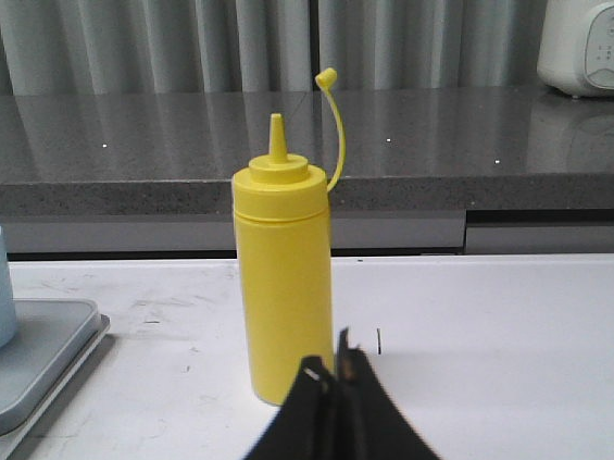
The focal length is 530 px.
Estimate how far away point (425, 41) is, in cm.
110.9
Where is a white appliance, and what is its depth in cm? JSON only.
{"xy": [611, 45], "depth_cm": 82.1}
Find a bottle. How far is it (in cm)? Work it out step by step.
Position in the image: (283, 277)
Endpoints: (235, 233), (331, 238)
Size in the image = sqrt((331 - 235)**2 + (238 - 233)**2) = 96 px
Physical size ~ 6.3 cm
Distance = focal length * physical size / size in the image = 530 * 6.3 / 96 = 34.8 cm
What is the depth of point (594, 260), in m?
0.578
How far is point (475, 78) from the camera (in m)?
1.144
